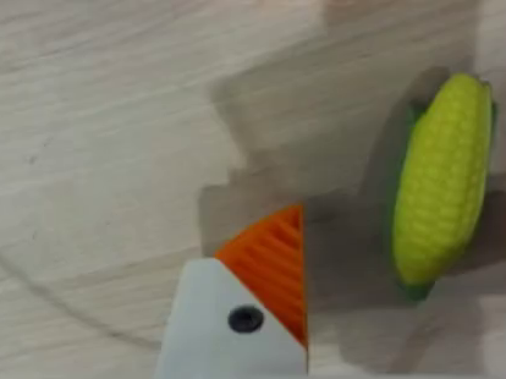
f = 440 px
Relative to the camera, the small yellow-green oblong toy vegetable at pixel [439, 196] sits at a depth of 6.3 inches.
The longest measurement of the small yellow-green oblong toy vegetable at pixel [439, 196] is around 3.7 inches.
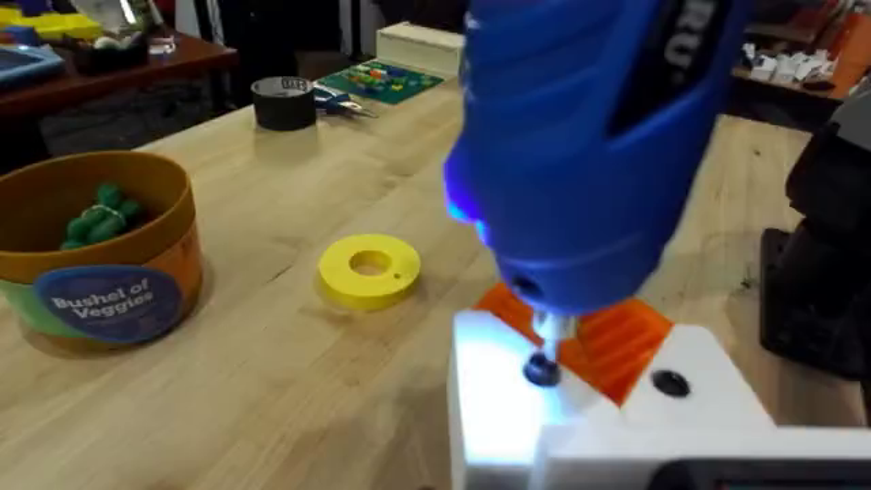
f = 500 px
Relative to the camera, the yellow disc at pixel [370, 263] sits at a depth of 17.7 inches.
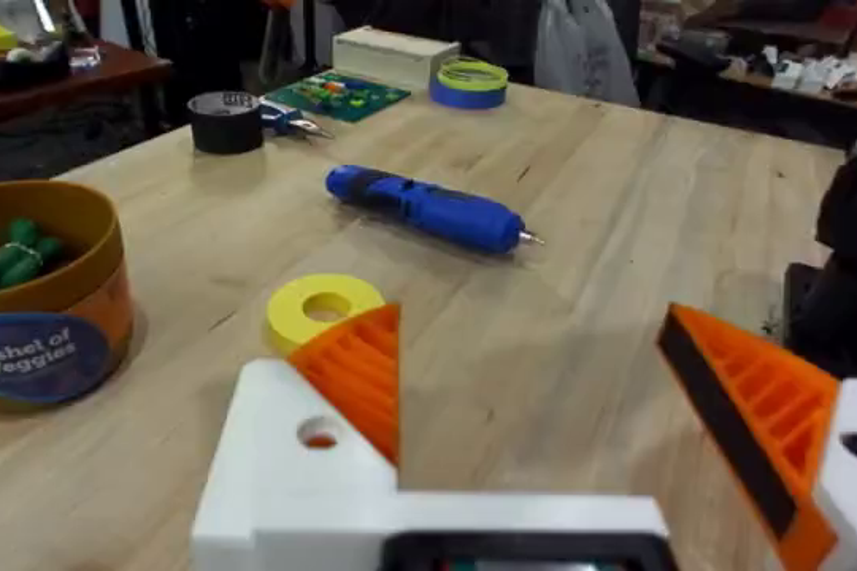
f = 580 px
Relative to the camera, the blue screwdriver at pixel [453, 214] sits at a depth of 20.6 inches.
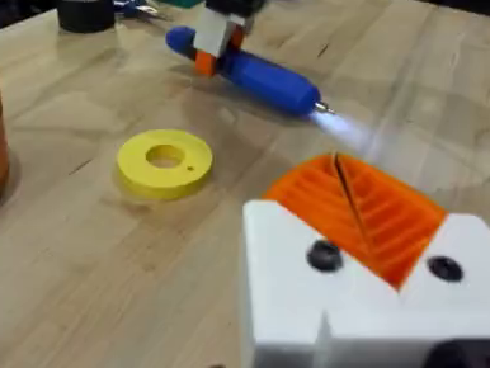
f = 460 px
Relative to the camera, the screwdriver at pixel [267, 80] sits at a depth of 20.6 inches.
